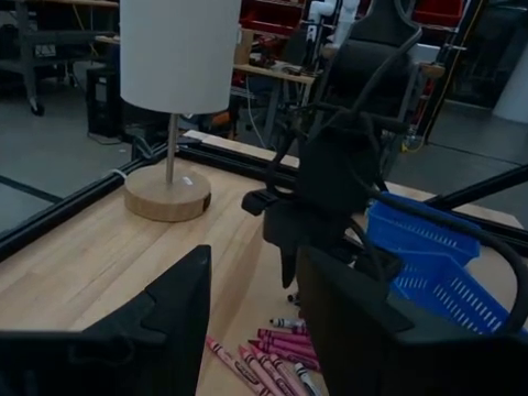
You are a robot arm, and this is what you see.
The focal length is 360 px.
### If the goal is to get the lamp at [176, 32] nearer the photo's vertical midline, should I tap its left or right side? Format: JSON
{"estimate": "left"}

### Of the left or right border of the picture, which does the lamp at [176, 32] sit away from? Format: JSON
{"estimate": "right"}

